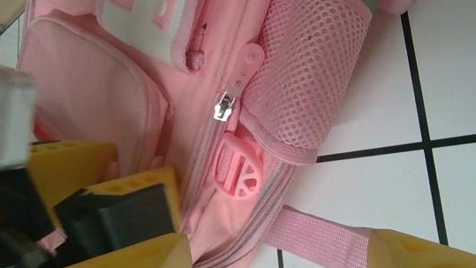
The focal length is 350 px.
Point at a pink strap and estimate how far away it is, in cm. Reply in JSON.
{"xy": [332, 245], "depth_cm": 20.2}
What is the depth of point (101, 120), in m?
0.248
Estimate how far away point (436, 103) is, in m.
0.174
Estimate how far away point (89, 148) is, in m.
0.229
